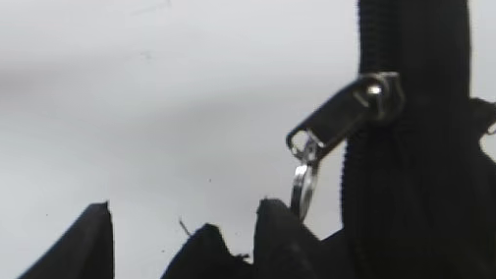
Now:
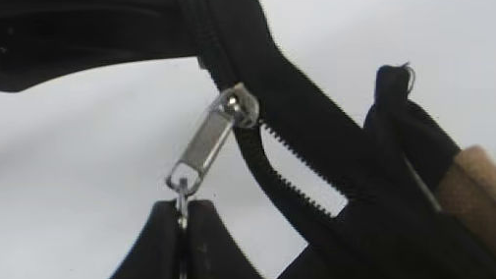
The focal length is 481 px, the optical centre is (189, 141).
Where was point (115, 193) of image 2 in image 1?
[107, 149]
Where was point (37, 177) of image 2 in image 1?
[29, 111]
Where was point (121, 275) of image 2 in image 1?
on the gripper
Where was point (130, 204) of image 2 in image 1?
[119, 166]
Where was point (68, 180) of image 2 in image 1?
[60, 123]
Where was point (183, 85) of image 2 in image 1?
[204, 62]
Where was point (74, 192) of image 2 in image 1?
[64, 136]
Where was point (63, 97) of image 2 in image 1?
[76, 38]
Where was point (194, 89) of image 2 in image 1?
[215, 70]
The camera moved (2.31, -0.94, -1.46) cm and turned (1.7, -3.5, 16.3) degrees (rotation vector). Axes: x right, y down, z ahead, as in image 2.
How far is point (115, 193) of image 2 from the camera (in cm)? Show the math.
Match in image 1: (107, 149)
Lens distortion: small
With the camera's turn undone = (107, 149) rotated by (-1.7, 3.5, -16.3) degrees = (144, 181)
Parallax in x = 144 - 115 = 29 px
Pixels from centre = 144 - 189 = -45 px
Depth = (focal length * move right - pixels from centre * move ahead) / parallax = (481 * 2.31 - (-45) * (-1.46)) / 29 = (1111.11 - 65.7) / 29 = 1045.41 / 29 = 36.0 cm
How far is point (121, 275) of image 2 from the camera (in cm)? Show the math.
Match in image 1: it moves with the camera, so can't triangulate
Estimated depth ≈ 8.5 cm
